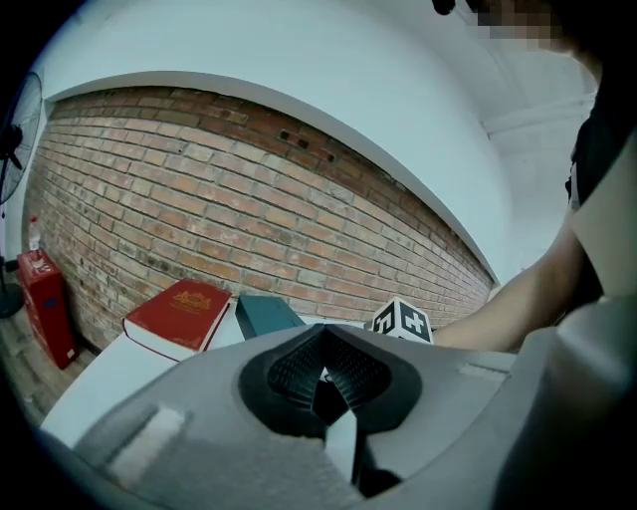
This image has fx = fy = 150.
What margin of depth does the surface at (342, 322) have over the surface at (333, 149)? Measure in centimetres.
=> 12 cm
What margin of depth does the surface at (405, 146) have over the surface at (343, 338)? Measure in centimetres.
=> 38 cm
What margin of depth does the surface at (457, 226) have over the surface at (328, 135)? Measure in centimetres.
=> 19 cm
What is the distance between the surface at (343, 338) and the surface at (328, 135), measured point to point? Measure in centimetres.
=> 67 cm
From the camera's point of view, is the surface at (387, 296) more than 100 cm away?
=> No
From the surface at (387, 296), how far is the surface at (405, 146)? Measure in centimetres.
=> 68 cm
